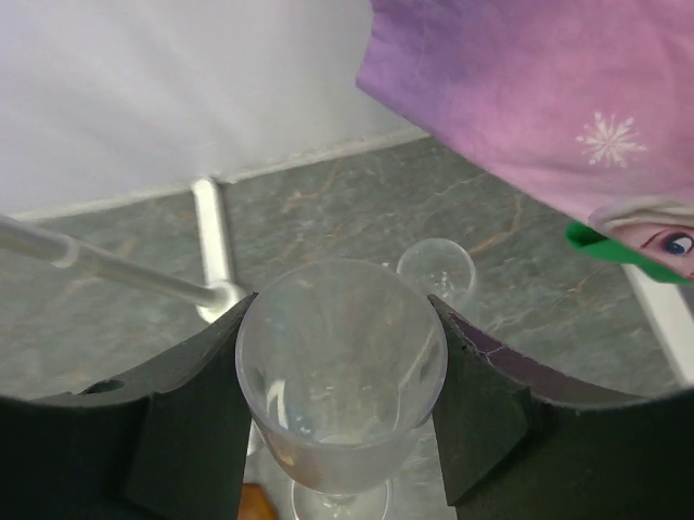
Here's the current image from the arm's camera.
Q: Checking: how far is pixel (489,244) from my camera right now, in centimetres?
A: 49.0 cm
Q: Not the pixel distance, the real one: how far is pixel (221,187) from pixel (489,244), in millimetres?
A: 383 mm
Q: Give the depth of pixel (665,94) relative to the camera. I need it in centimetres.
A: 19.0 cm
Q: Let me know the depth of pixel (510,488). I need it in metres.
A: 0.073 m
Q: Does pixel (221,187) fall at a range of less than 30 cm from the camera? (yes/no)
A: No
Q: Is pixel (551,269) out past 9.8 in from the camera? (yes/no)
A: Yes
